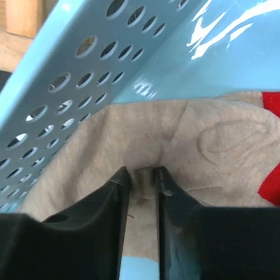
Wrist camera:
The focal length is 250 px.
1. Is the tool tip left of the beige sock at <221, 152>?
yes
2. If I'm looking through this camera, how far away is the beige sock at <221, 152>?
around 5.3 inches
